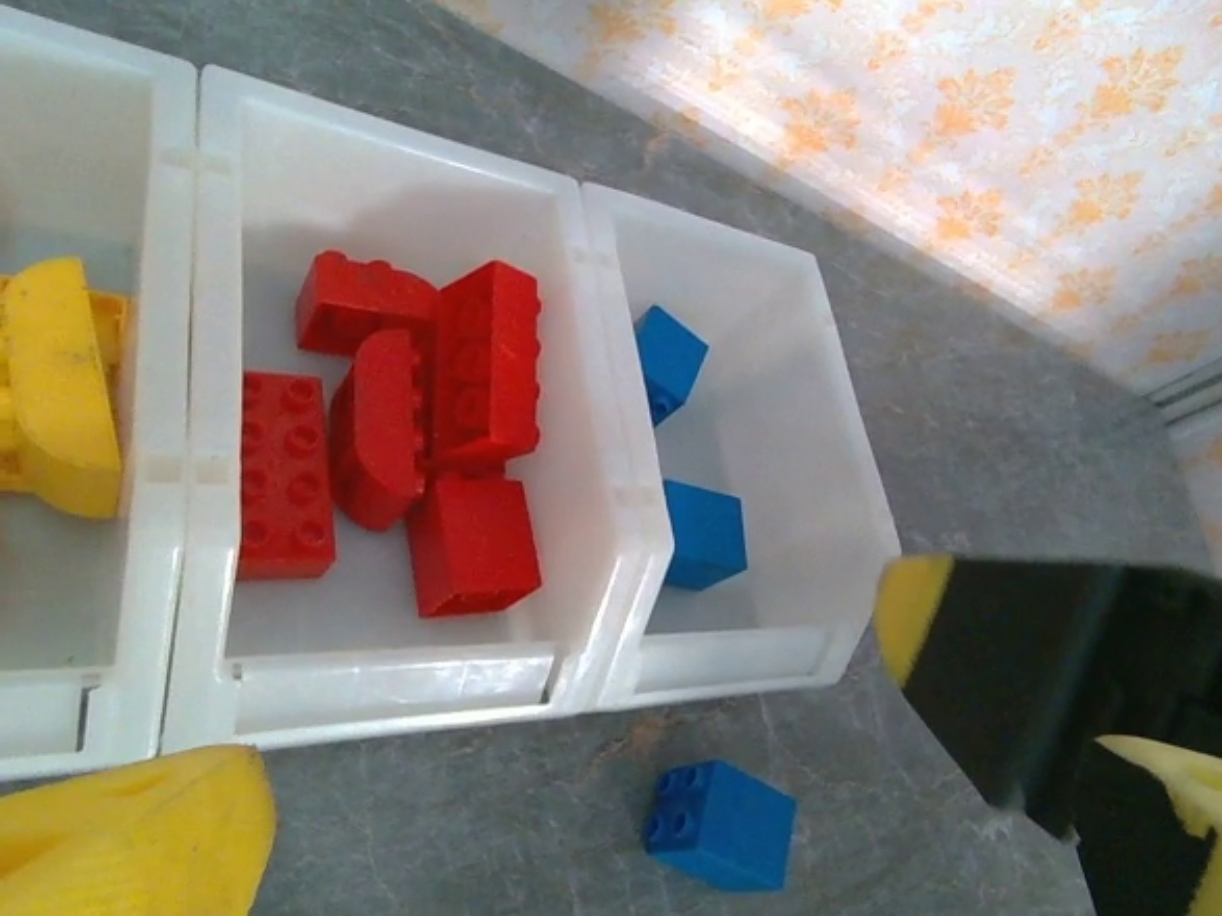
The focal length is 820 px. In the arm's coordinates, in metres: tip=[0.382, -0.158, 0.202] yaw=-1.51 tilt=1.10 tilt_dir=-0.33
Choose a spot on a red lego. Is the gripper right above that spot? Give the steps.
Red lego: at (288, 542)
Where the gripper would land: (277, 876)
Error right in the picture ≈ -0.021 m
Error up in the picture ≈ 0.088 m
Picture right, in the arm's axes = (cos(yaw), sin(yaw)) = (cos(-1.51), sin(-1.51)) = (0.061, -0.998)
Picture up, in the arm's axes = (-sin(yaw), cos(yaw)) = (0.998, 0.061)
Move = error right · picture right + error up · picture up = -0.021 · (0.061, -0.998) + 0.088 · (0.998, 0.061) = (0.087, 0.026) m
Target = tip + move = (0.382, -0.158) + (0.087, 0.026) = (0.469, -0.132) m
Length of the move = √(0.087² + 0.026²) = 0.091 m
Lined up (within 0.02 m)? 0.091 ≥ 0.02, so no
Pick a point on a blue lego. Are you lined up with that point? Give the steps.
Blue lego: at (719, 823)
Where the gripper would land: (277, 876)
Error right in the picture ≈ 0.131 m
Error up in the picture ≈ 0.020 m
Picture right, in the arm's axes = (cos(yaw), sin(yaw)) = (cos(-1.51), sin(-1.51)) = (0.061, -0.998)
Picture up, in the arm's axes = (-sin(yaw), cos(yaw)) = (0.998, 0.061)
Move = error right · picture right + error up · picture up = 0.131 · (0.061, -0.998) + 0.020 · (0.998, 0.061) = (0.028, -0.130) m
Target = tip + move = (0.382, -0.158) + (0.028, -0.130) = (0.410, -0.288) m
Length of the move = √(0.028² + (-0.130)²) = 0.133 m
Lined up (within 0.02 m)? 0.133 ≥ 0.02, so no
